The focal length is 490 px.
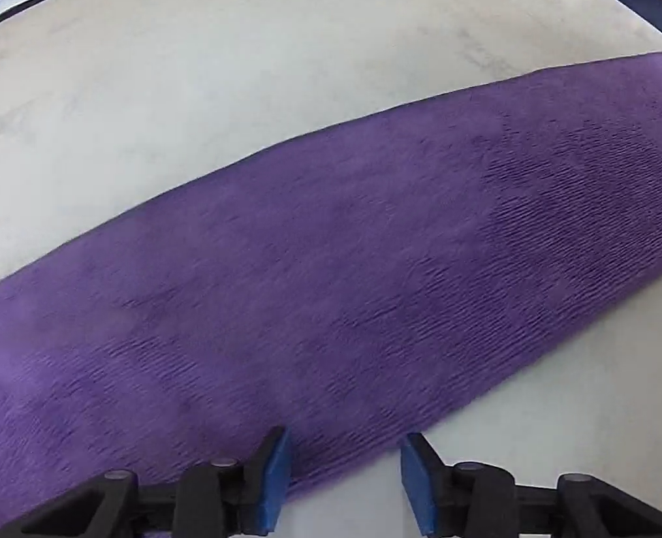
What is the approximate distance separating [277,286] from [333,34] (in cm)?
21.0

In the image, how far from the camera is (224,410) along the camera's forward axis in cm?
16.5

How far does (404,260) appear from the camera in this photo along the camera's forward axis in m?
0.197

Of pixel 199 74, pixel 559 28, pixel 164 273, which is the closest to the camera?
pixel 164 273

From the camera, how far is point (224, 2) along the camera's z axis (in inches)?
14.02

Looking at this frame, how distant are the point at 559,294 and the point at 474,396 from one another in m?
0.060

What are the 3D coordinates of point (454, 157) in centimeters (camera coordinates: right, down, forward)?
(6.0, -5.6, 23.0)

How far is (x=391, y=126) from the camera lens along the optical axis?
24.5 cm

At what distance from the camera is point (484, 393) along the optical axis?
0.168 m

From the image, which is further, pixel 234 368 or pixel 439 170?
pixel 439 170

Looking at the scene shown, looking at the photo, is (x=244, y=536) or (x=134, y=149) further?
(x=134, y=149)

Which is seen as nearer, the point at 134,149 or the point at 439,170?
the point at 439,170

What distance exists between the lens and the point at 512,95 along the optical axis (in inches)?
10.28

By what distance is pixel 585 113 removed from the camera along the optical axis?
0.253 m

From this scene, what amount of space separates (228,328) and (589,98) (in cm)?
25.4

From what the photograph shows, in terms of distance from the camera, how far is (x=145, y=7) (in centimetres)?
36.9

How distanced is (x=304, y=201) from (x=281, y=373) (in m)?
0.082

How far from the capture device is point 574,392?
16.7 cm

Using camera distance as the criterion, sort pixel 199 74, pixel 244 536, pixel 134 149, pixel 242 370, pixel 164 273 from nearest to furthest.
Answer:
pixel 244 536, pixel 242 370, pixel 164 273, pixel 134 149, pixel 199 74

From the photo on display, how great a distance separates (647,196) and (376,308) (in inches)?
6.51

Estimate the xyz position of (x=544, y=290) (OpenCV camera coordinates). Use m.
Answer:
(0.089, 0.007, 0.188)

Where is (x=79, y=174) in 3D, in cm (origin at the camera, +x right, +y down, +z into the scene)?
(-14.2, -5.7, 24.6)
